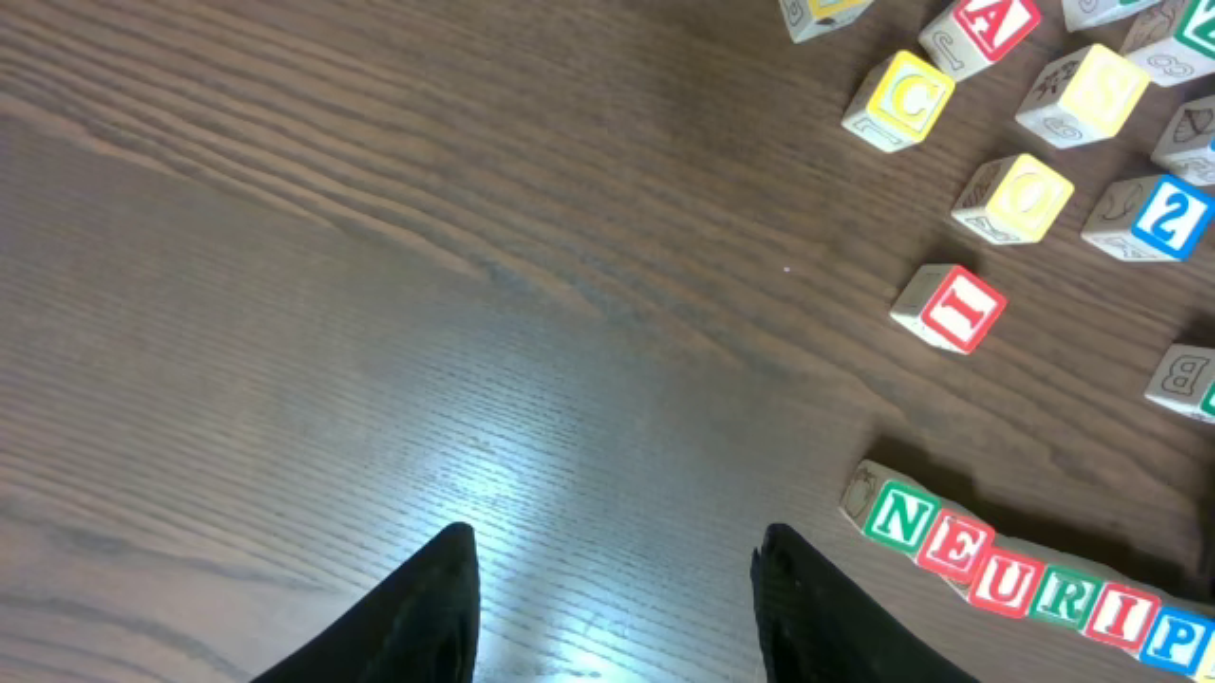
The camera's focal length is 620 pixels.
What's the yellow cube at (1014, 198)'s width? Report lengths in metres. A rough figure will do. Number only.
0.04
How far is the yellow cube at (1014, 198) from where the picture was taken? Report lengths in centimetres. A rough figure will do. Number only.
27
